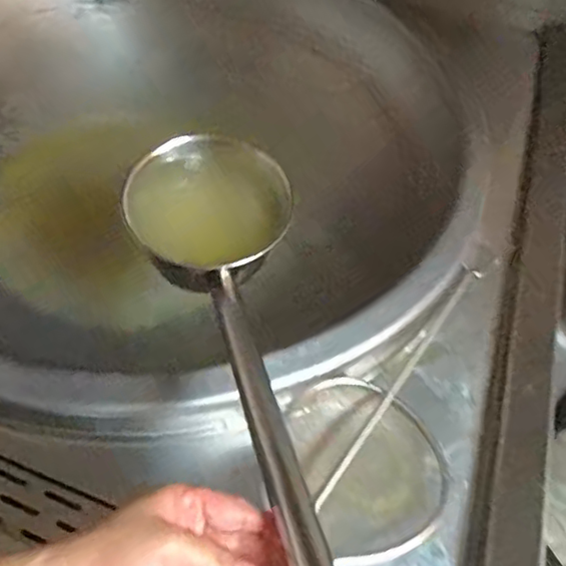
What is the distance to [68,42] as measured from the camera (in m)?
1.002

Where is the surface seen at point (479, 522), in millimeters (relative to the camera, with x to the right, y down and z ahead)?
(172, 212, 573)

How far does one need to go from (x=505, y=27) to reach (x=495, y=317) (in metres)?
0.578

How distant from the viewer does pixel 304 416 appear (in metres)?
0.608

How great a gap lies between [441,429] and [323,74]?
26.80 inches

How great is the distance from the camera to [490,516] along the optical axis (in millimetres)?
564

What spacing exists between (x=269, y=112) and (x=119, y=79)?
275 millimetres

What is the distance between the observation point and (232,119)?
3.598ft

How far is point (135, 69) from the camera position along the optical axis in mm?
1058

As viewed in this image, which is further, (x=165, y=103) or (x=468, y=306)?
(x=165, y=103)

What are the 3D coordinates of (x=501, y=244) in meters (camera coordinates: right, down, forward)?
(0.263, -0.048, 0.767)

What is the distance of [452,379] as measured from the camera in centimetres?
66.2

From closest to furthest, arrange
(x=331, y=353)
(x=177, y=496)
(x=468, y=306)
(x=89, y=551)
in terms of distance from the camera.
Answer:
(x=89, y=551) → (x=177, y=496) → (x=331, y=353) → (x=468, y=306)

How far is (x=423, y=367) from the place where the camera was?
0.657 m

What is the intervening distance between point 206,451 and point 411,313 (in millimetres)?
247

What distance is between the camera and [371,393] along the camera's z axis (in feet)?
2.033

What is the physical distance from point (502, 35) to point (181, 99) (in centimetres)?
55.8

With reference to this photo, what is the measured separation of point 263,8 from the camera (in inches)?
41.54

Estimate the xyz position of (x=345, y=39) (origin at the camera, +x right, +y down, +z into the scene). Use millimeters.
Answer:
(105, -423, 1048)

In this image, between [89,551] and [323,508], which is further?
[323,508]

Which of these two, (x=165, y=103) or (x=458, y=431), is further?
(x=165, y=103)

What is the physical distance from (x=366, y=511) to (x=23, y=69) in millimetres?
836

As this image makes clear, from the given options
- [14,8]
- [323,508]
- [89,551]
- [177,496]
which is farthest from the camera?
[14,8]
